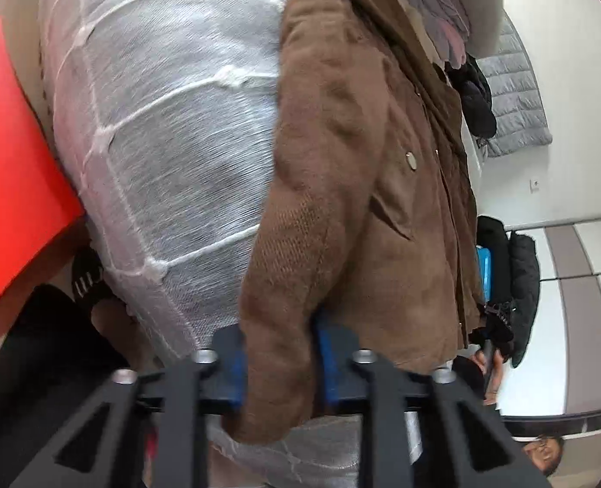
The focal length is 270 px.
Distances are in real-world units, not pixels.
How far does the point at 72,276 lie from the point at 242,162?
1.157ft

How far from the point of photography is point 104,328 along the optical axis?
11.86 inches

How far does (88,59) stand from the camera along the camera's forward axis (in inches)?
3.29

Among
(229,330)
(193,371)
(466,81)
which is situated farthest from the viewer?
(466,81)

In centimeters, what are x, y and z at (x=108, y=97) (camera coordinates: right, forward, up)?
(-9.5, 9.3, 7.4)

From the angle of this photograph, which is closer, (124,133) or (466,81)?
(124,133)

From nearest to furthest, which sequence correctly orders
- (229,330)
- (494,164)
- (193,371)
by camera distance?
(193,371) < (229,330) < (494,164)

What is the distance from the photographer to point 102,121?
0.319 feet

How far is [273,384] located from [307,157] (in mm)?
82

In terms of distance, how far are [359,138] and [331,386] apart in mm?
98

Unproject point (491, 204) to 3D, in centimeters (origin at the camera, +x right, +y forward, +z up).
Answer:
(163.5, 183.5, 32.2)

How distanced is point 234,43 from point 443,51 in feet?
2.96

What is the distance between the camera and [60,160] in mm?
154

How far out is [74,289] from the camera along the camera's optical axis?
0.28m

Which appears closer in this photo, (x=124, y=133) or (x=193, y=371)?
(x=193, y=371)

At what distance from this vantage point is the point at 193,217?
0.11 metres

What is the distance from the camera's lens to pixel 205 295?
0.390 ft

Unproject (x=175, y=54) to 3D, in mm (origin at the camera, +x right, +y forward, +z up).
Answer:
(-60, 97, 94)

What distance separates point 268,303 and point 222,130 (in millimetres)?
77

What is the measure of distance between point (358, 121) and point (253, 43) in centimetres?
7.5

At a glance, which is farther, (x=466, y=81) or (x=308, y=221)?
(x=466, y=81)

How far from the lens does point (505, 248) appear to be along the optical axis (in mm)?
663

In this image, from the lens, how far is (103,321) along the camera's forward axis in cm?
30.2
